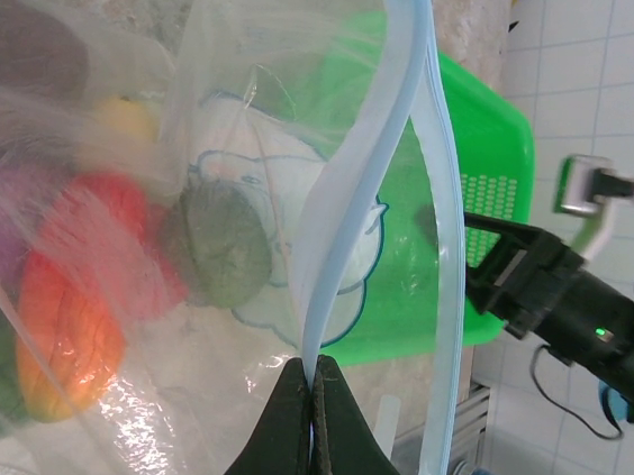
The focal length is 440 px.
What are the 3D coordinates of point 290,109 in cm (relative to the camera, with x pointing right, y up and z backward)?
(-2.0, 9.7, -33.2)

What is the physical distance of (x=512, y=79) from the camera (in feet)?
2.45

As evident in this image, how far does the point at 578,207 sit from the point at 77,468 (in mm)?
377

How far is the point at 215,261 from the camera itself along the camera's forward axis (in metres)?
0.31

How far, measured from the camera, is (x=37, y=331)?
23.4cm

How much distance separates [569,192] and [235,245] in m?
0.23

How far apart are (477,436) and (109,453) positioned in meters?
0.66

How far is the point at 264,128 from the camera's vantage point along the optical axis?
0.32 metres

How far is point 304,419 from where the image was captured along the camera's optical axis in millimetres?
70

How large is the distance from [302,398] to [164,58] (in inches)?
11.98

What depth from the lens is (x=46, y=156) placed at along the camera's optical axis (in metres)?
0.25

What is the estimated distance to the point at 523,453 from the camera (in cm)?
74.7

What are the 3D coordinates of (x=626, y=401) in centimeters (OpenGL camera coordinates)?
(20.3, -10.8, -29.5)

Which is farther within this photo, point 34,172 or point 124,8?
point 124,8

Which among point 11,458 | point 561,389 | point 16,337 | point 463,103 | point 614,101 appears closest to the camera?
point 16,337

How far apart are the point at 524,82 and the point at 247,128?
0.60 m

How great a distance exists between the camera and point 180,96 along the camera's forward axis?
31.7 centimetres

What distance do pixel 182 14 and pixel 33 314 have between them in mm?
226

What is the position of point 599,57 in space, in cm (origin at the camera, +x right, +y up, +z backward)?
(42.2, 26.8, -65.8)

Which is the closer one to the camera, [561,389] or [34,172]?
[34,172]

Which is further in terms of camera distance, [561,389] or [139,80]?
[561,389]

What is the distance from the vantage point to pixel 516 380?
2.460 ft

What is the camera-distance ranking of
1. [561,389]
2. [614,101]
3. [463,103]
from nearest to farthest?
[463,103]
[614,101]
[561,389]
